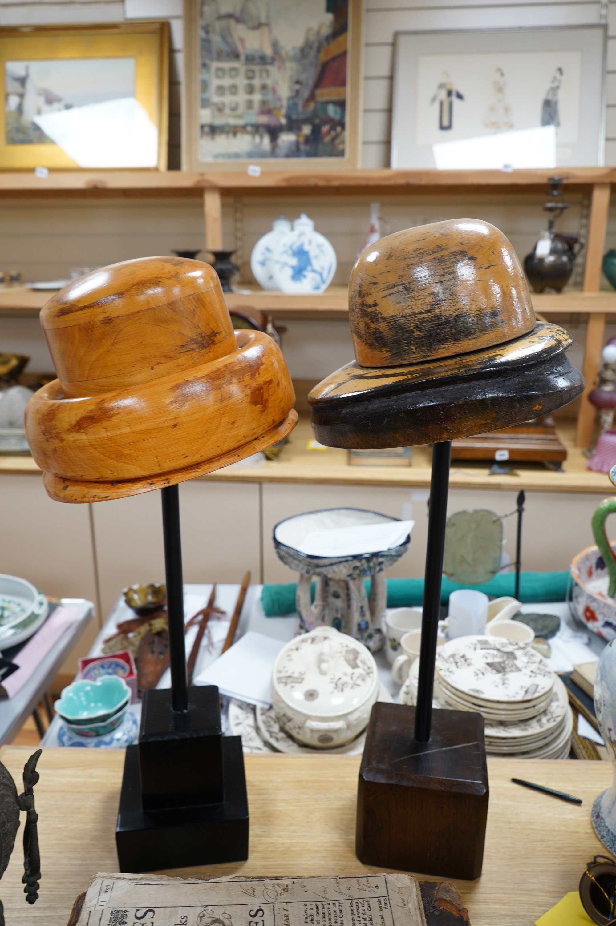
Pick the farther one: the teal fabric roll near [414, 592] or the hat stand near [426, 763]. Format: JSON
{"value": "teal fabric roll"}
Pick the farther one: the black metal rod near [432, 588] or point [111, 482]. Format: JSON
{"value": "black metal rod near [432, 588]"}
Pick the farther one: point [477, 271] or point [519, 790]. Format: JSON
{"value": "point [519, 790]"}
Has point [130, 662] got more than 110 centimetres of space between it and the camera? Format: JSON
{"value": true}
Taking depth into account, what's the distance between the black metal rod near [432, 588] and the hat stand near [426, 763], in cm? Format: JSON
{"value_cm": 20.9}
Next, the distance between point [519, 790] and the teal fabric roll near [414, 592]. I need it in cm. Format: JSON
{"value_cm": 63.4}
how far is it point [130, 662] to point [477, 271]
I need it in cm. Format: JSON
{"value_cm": 100.2}
